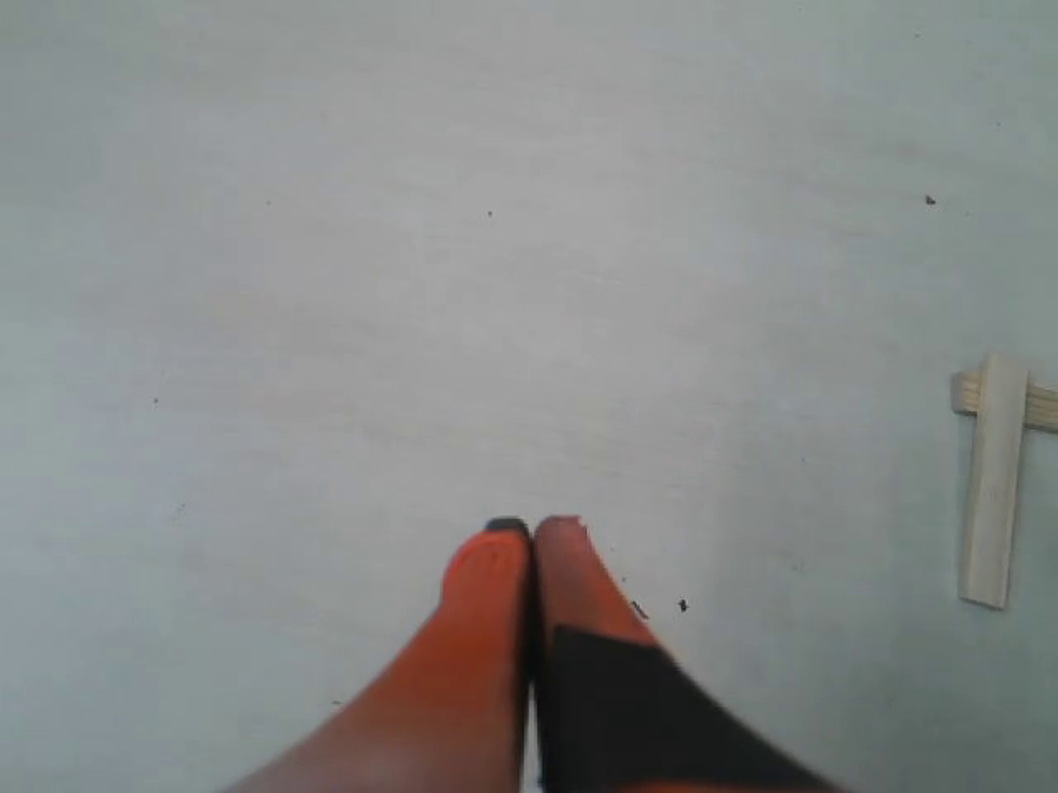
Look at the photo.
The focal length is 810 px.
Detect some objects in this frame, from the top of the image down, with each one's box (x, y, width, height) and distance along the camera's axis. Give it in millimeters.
- wooden block: [959, 354, 69, 256], 370 mm
- wooden block: [952, 372, 106, 61], 377 mm

